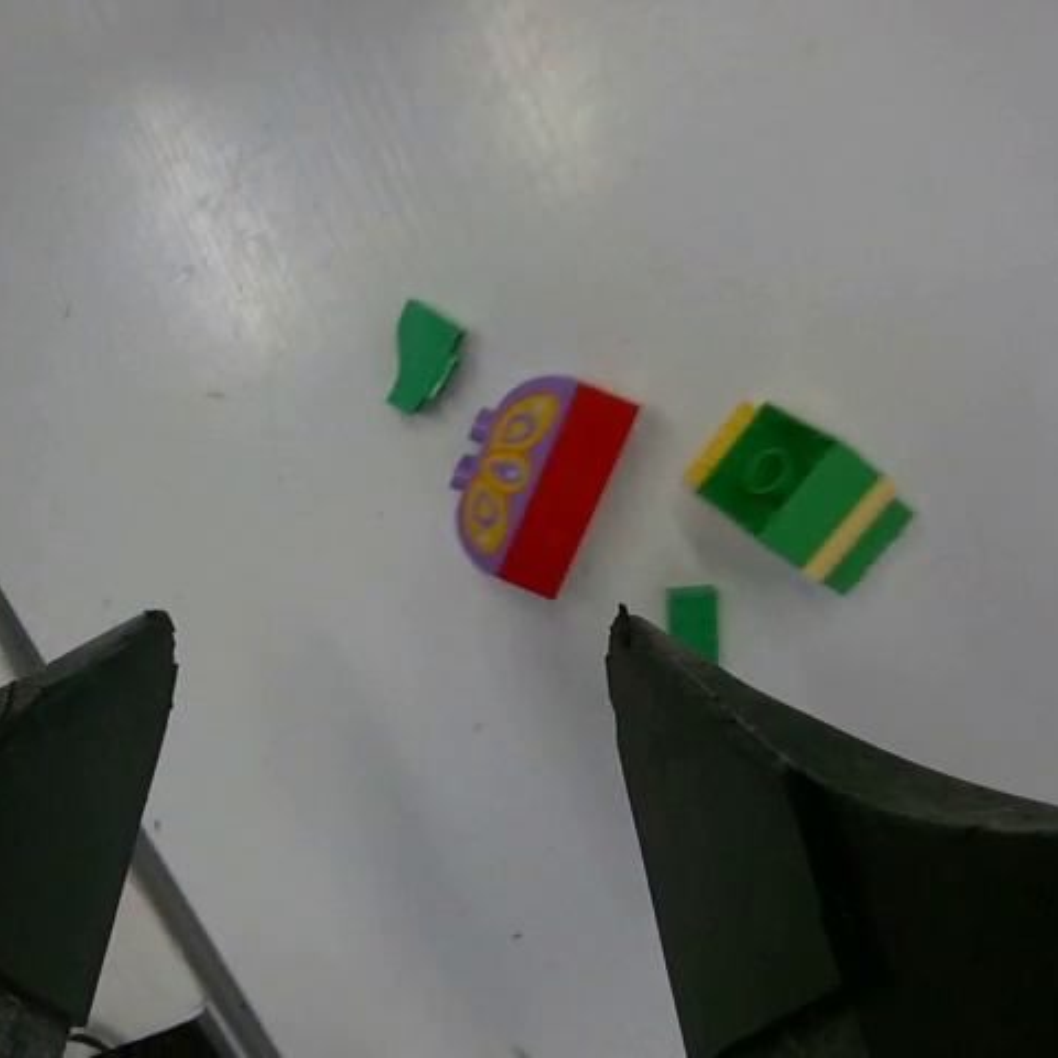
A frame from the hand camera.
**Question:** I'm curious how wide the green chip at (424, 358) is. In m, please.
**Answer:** 0.019

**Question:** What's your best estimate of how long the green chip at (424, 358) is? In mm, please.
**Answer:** 32

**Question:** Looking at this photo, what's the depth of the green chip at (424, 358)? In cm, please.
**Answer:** 26.8

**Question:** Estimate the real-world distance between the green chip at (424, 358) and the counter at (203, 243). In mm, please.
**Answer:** 84

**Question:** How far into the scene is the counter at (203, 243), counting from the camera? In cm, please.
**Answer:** 28.3

